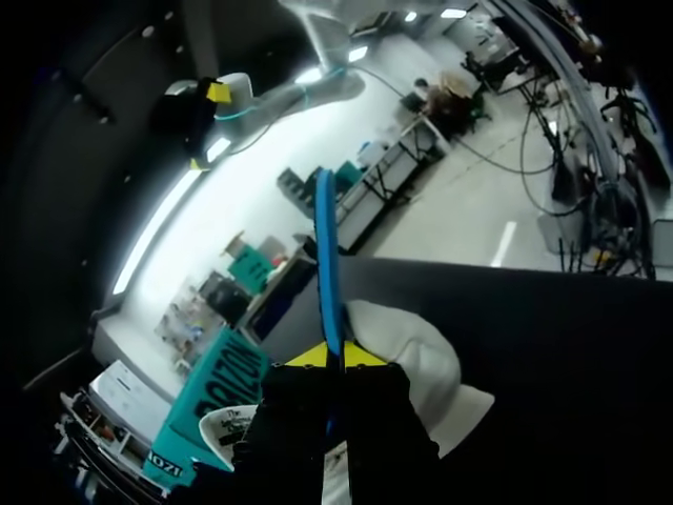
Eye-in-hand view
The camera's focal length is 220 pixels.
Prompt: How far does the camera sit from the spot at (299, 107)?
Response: 51.2 centimeters

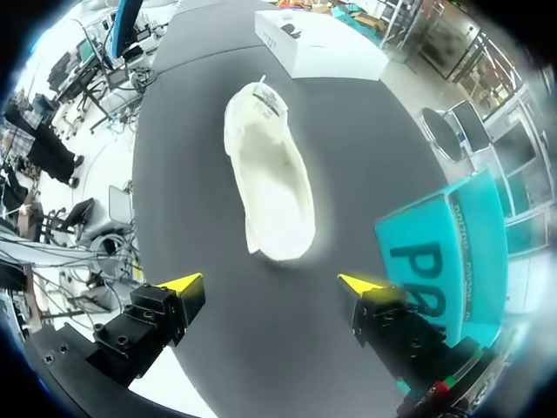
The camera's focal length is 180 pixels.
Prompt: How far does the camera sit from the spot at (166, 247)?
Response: 25.8 centimeters

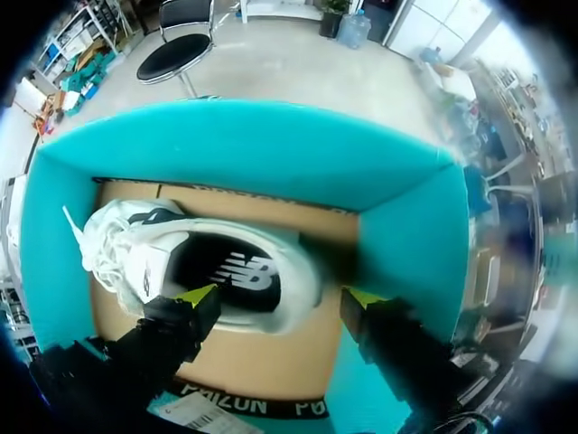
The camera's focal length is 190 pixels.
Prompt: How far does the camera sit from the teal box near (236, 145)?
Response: 9.9 centimeters

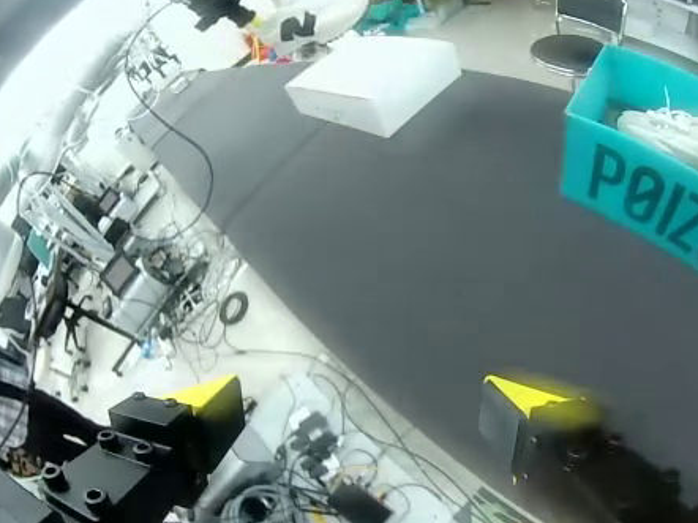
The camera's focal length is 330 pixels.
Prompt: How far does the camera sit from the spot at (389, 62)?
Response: 67.7 centimeters

